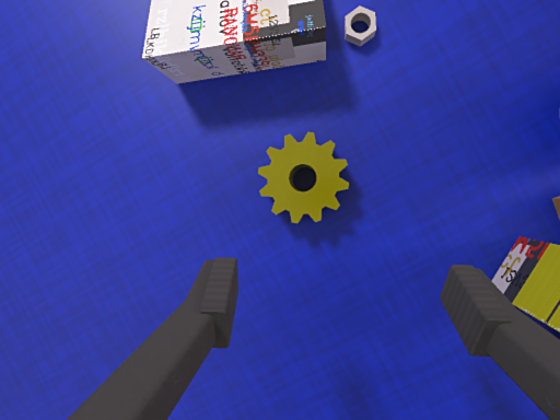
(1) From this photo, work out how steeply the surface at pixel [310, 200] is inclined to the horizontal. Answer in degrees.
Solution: 0
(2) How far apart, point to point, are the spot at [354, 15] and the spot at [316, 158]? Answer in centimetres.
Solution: 8.3
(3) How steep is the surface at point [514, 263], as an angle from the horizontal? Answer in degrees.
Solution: 90
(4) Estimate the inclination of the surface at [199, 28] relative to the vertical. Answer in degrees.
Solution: 64
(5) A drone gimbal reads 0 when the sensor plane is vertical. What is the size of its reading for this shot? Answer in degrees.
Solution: 82
